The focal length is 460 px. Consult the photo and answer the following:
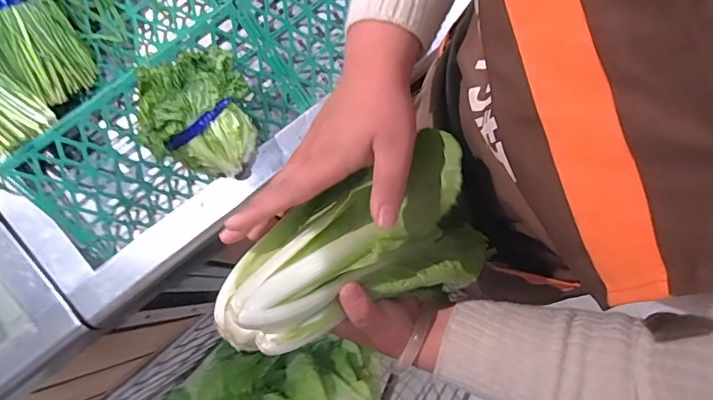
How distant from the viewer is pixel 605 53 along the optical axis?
8.65 inches

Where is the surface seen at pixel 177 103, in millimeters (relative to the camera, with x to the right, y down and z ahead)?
(-219, -118, 558)

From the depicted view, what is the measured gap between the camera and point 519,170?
0.29 meters

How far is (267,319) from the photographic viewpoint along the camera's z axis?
0.31 m

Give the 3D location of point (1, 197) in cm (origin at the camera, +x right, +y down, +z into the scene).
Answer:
(-49.0, -0.4, 62.9)

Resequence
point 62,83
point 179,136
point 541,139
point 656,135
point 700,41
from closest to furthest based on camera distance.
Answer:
point 700,41, point 656,135, point 541,139, point 179,136, point 62,83

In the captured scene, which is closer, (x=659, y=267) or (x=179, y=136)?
(x=659, y=267)

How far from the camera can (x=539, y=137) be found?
263 mm

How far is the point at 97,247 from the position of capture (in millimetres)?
670

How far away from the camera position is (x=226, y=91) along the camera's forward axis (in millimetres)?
610

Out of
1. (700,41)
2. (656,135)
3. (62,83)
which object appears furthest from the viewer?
(62,83)

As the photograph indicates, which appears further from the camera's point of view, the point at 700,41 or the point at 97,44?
the point at 97,44

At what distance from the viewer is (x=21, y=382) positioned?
2.051ft

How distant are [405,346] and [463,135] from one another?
0.632 ft

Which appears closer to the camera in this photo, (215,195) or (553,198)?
(553,198)

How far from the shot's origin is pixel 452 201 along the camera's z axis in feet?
1.13

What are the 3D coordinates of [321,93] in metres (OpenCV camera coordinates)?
(-0.055, -0.169, 0.722)

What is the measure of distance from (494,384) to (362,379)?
1.784 ft

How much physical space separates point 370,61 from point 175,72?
33.4 centimetres

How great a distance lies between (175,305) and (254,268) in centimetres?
76.6

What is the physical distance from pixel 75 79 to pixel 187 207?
9.36 inches

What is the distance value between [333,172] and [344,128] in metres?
0.03

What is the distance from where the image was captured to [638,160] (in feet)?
0.73
